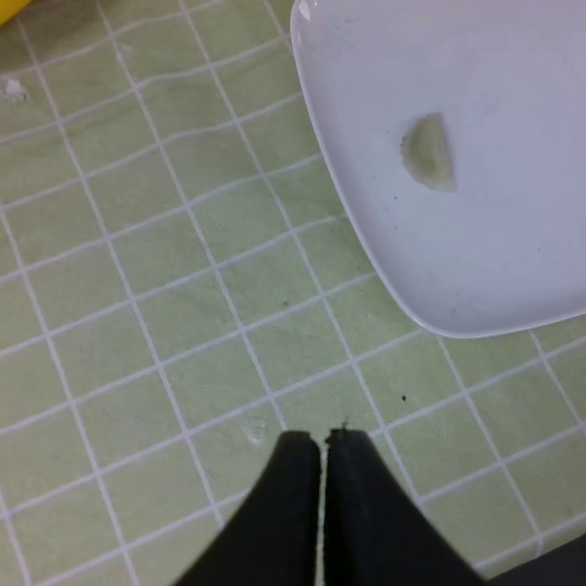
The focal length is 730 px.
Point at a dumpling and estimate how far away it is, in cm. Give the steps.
Location: (423, 145)
Endpoints: (418, 119), (432, 188)
Apparent span = sqrt((432 - 418)**2 + (188 - 119)**2) = 70 px
Actual span ~ 4.3 cm
Distance = focal length * actual span / apparent span = 730 * 4.3 / 70 = 44.8 cm
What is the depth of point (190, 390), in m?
0.39
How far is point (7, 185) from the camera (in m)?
0.42
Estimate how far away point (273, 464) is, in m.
0.10
